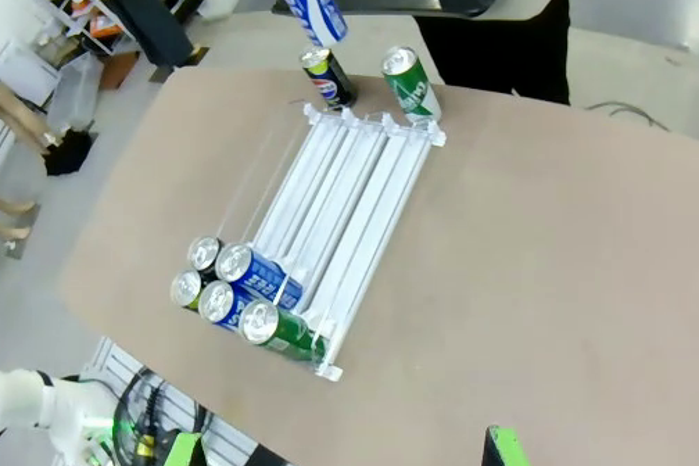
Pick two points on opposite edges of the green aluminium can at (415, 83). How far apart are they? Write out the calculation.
Physical size ≈ 5.0 cm
Edges: (395, 94), (428, 77)
Apparent size = √((428 − 395)² + (94 − 77)²) = 37 px
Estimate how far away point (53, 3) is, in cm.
284.7
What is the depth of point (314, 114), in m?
0.80
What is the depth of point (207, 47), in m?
2.58
